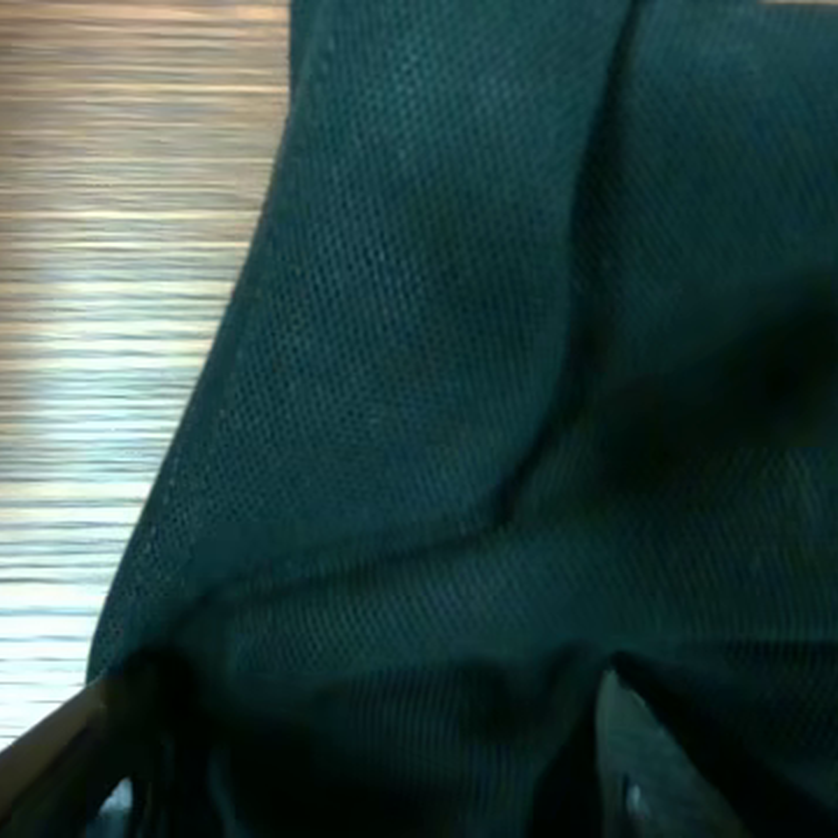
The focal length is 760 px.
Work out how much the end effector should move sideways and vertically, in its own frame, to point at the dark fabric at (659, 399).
right 3.5 cm; up 3.3 cm
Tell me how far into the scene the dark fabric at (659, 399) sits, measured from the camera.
9.4 cm
